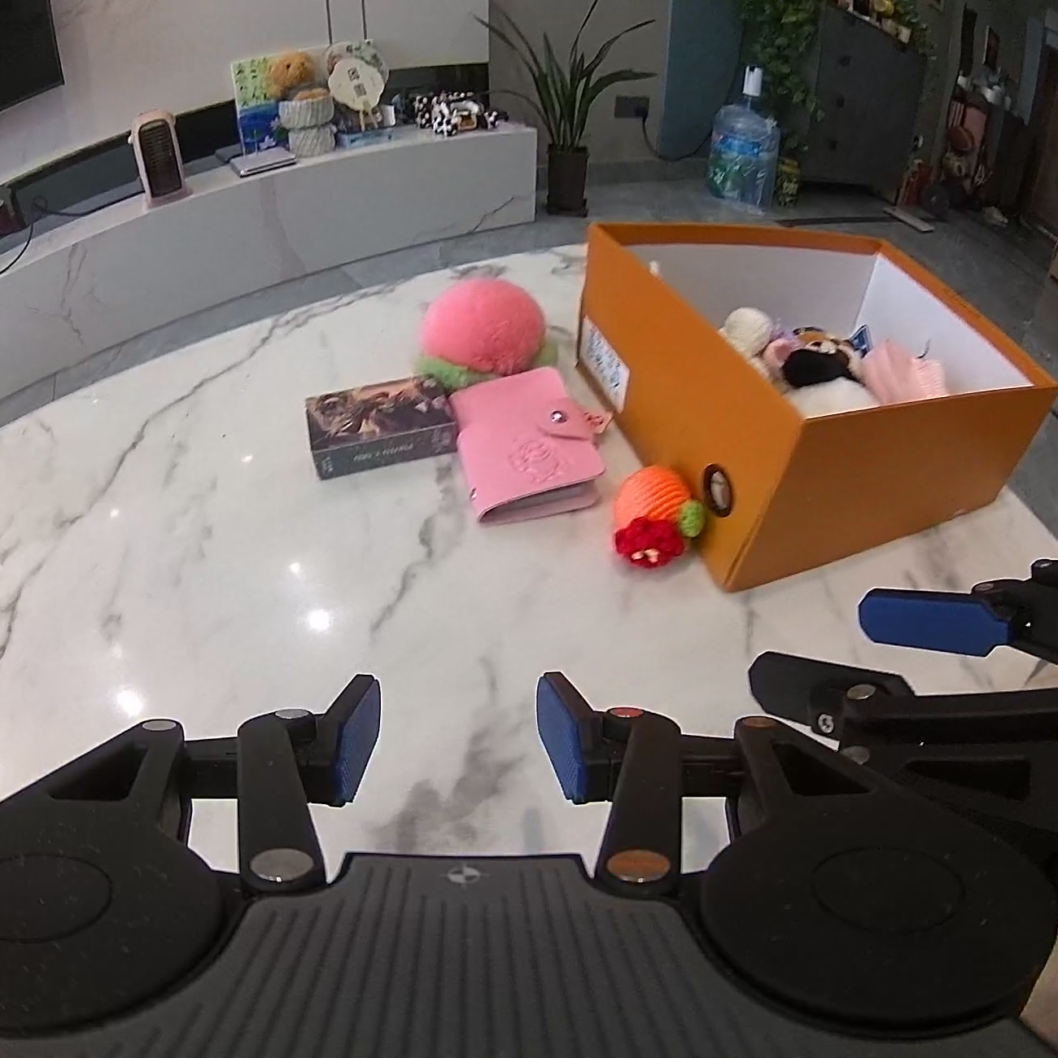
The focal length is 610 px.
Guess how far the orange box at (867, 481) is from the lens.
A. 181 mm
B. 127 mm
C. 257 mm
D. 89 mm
C
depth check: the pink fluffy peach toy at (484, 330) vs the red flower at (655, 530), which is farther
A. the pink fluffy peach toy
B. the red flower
A
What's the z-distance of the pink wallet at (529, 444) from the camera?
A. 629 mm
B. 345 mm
B
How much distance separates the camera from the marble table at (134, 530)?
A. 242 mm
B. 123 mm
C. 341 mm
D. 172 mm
C
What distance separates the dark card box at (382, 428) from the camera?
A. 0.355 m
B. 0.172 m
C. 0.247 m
A
